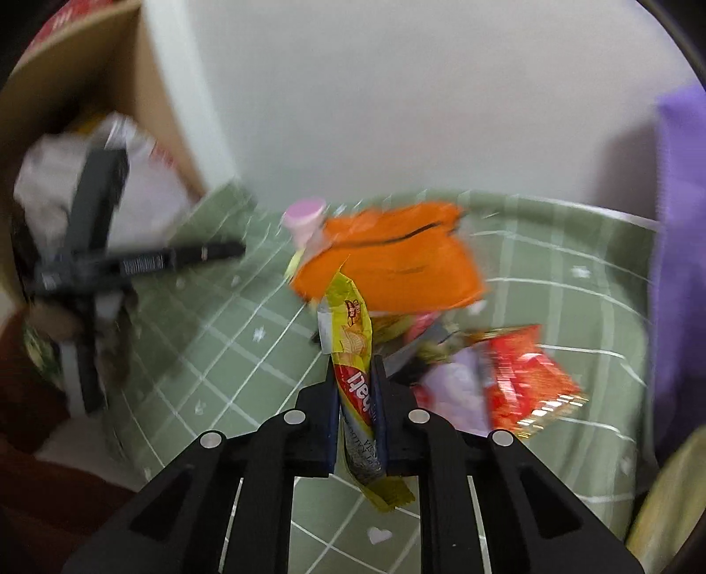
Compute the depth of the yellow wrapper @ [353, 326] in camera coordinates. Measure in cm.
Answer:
11.5 cm
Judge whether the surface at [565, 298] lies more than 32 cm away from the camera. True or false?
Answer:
False
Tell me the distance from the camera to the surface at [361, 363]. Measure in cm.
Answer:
10.8 cm
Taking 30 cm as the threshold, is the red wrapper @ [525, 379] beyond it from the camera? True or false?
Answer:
False
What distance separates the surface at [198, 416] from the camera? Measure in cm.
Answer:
21.6 cm
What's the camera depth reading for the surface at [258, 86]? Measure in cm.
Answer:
26.2 cm
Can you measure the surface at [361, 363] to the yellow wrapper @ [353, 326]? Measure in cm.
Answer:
1.6 cm
